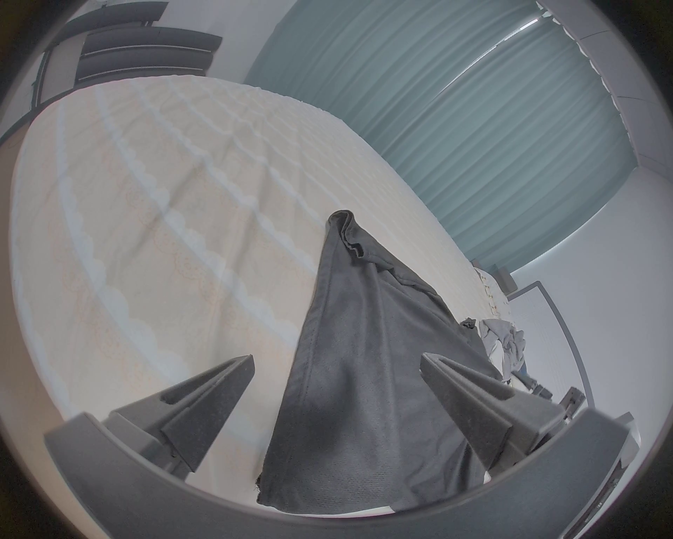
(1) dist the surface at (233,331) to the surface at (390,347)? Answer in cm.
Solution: 16.4 cm
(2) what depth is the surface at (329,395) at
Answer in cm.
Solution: 12.6 cm
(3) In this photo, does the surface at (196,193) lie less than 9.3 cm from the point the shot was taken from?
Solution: Nope
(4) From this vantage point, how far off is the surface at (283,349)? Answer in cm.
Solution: 12.8 cm
